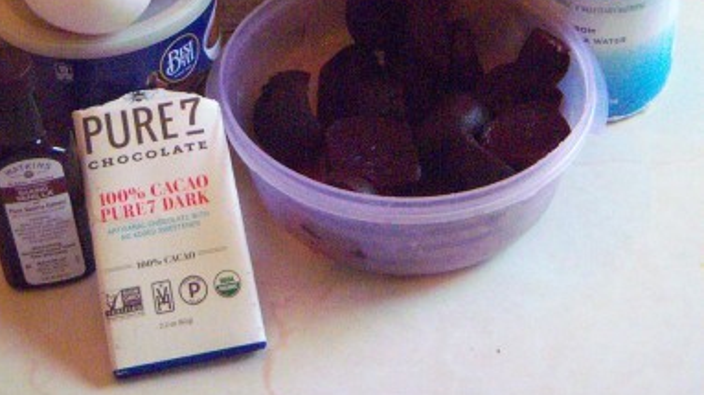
The small dark extract bottle at pixel 28,180 and the spot at 89,175 are 27 mm apart.
The estimated distance from the plastic lid at pixel 102,45 to the clear plastic container at pixel 385,217 is 154 mm.
From the look of it, the clear plastic container at pixel 385,217 is 770 mm from the camera.
Relative to the camera, the small dark extract bottle at pixel 28,180 sits at a depth of 780 mm.
The plastic lid at pixel 102,45 appears at a camera distance of 815 mm.
From the spot at 438,313 to the spot at 545,33 it is 145 mm.
In this image, the depth of the spot at 89,175 is roughly 787 mm.
